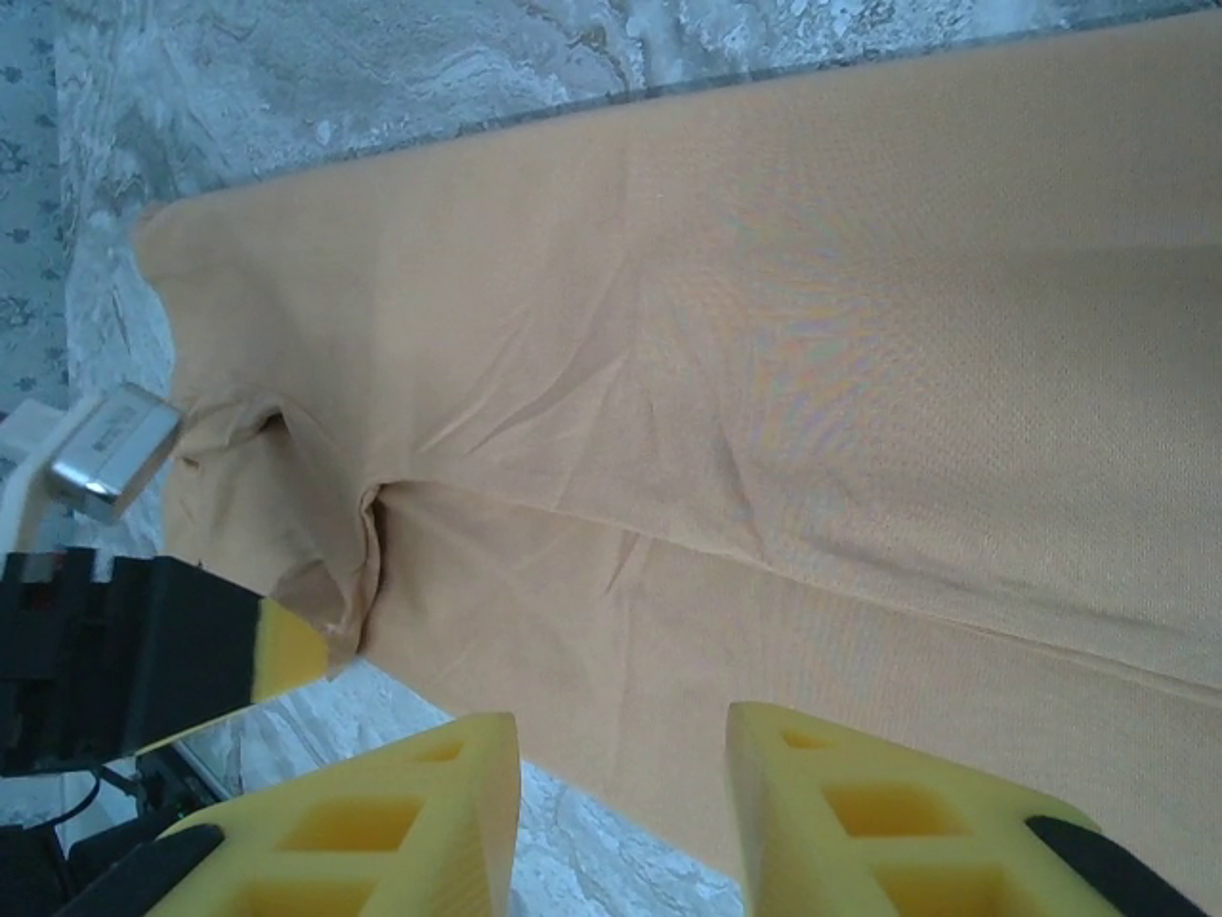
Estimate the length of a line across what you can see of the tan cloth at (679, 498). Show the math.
Actual span ≈ 21.5 cm
Opposite edges: (679, 98), (679, 845)
Span in the image = 845 - 98 = 747 px
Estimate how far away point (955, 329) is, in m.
0.162
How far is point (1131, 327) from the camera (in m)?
0.142
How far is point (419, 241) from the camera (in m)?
0.276
